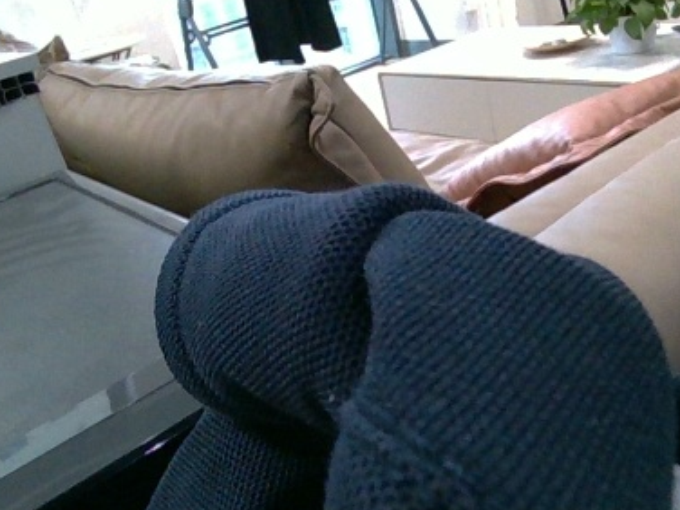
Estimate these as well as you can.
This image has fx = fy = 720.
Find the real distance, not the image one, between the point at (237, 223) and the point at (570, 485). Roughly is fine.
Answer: 5 centimeters.
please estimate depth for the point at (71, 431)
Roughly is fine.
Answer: 29 centimeters.
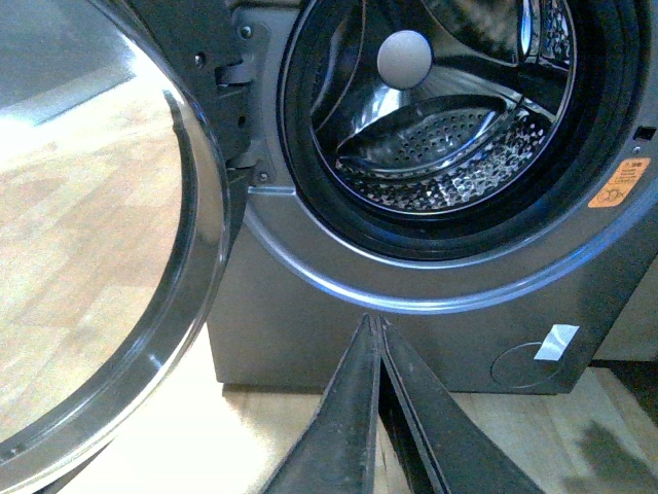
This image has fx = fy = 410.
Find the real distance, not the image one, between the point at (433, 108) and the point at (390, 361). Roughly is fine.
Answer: 85 centimeters.
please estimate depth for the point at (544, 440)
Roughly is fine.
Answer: 65 centimeters.
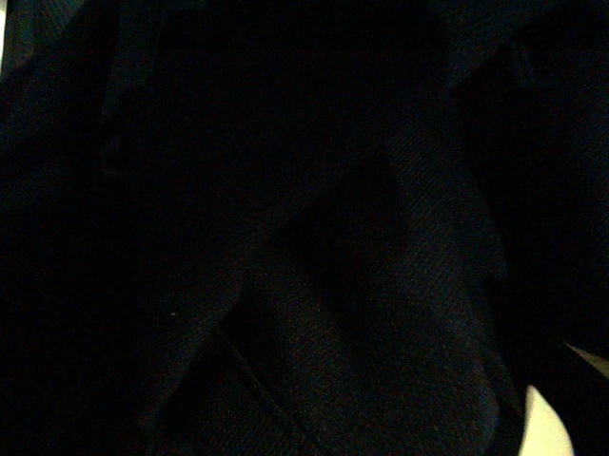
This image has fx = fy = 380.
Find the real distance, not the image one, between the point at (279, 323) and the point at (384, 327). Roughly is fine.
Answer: 2 centimeters.
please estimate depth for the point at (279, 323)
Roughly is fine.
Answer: 7 centimeters.
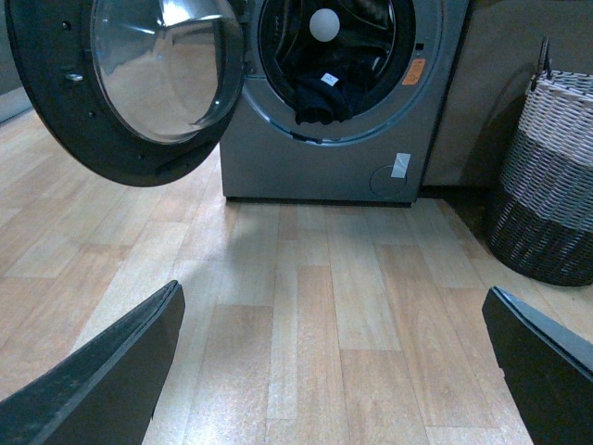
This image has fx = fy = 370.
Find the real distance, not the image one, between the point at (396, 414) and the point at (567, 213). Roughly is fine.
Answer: 64 centimeters.
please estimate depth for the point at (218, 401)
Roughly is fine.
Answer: 64 centimeters.
